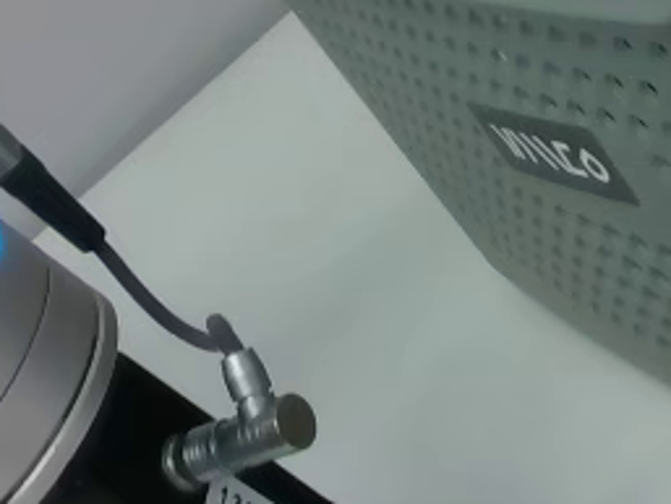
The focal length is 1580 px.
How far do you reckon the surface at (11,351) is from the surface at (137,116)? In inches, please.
22.3in
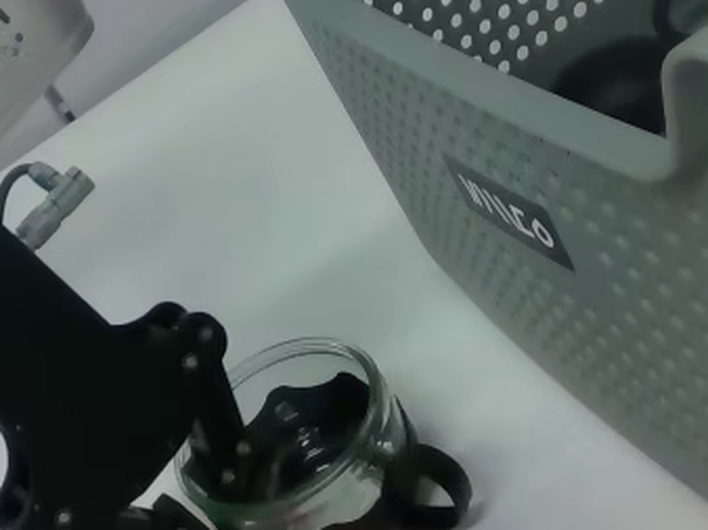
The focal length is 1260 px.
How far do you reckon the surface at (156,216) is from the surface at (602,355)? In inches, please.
13.1in
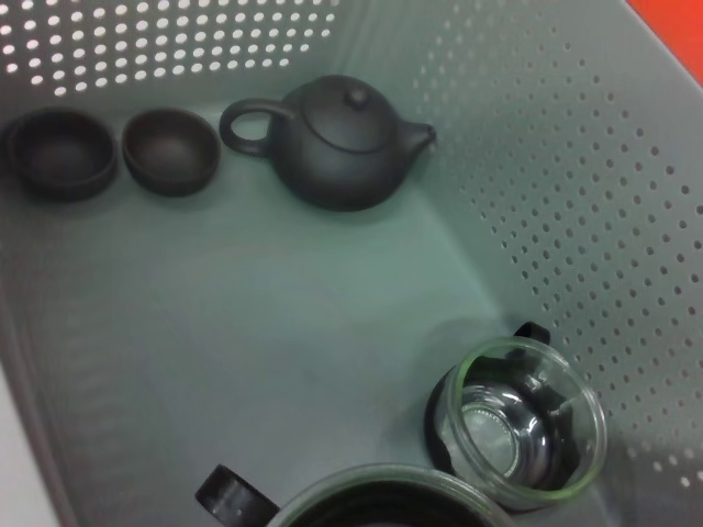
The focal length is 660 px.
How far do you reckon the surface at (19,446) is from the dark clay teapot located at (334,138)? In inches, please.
9.6in
